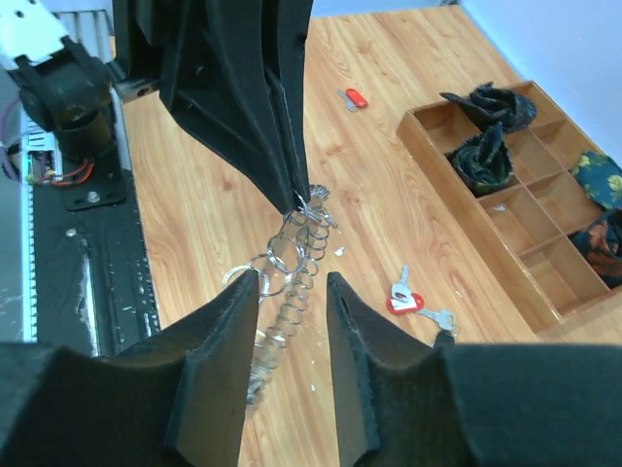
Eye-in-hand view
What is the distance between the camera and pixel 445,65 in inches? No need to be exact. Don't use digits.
Twenty-eight inches

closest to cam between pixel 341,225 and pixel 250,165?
Pixel 250,165

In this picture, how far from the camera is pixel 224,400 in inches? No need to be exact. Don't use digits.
Three inches

